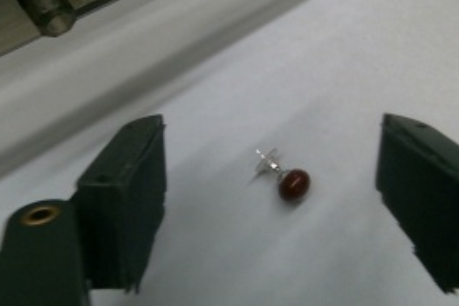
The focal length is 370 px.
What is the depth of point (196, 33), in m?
0.149
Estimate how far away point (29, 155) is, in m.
0.121
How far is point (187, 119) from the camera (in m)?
0.132
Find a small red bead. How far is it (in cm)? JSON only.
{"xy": [294, 184], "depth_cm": 11.6}
